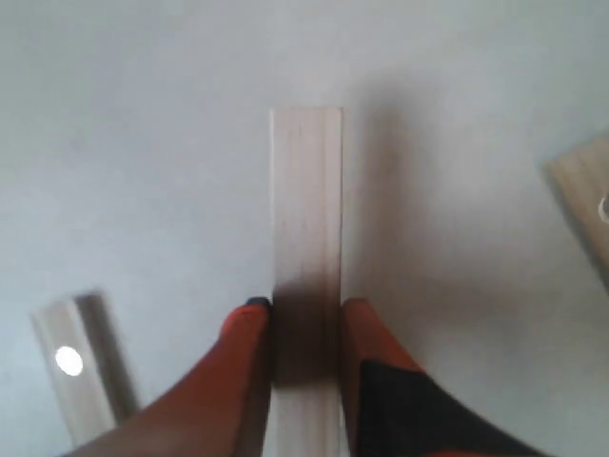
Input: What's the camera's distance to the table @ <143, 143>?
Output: ~14.4 cm.
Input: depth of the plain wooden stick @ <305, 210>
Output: ~10.2 cm.
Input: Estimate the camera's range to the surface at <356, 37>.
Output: ~13.3 cm.
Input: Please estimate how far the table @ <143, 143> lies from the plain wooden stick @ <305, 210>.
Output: ~6.8 cm.
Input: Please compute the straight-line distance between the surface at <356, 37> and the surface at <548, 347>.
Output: ~10.3 cm.
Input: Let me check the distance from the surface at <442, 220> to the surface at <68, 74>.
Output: ~12.2 cm.
